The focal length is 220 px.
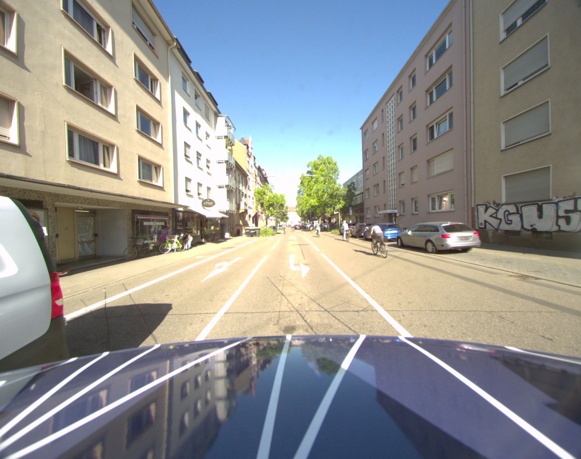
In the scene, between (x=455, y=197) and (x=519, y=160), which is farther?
(x=455, y=197)

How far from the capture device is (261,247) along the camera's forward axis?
16243mm

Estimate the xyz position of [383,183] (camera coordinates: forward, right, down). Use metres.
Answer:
(26.00, 10.97, -5.50)

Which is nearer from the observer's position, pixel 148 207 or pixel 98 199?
pixel 98 199

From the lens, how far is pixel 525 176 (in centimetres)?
1029

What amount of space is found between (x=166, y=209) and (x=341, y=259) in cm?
1172

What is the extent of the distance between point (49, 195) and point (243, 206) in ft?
87.9

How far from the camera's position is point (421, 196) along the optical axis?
18247 millimetres

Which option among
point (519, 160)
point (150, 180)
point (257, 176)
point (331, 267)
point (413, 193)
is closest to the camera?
point (331, 267)

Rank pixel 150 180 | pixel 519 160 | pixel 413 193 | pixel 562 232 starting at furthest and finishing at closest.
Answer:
pixel 413 193
pixel 150 180
pixel 519 160
pixel 562 232

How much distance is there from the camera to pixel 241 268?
873 centimetres

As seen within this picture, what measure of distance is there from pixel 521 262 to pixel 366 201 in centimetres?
2448

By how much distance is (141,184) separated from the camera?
12009 millimetres

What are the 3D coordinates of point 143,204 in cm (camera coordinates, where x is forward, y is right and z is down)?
(1092, -738, -128)

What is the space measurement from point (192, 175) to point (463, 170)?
64.5 feet

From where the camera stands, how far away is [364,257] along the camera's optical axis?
34.3 ft

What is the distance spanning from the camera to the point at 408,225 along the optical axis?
20430 millimetres

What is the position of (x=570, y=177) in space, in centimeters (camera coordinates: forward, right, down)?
(854, 1089, -203)

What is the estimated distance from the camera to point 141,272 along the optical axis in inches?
344

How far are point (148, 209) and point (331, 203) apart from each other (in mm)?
31806

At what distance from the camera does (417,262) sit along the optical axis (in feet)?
30.0

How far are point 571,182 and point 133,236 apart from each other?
19.3 meters

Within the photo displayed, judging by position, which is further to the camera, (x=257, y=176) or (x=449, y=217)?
(x=257, y=176)
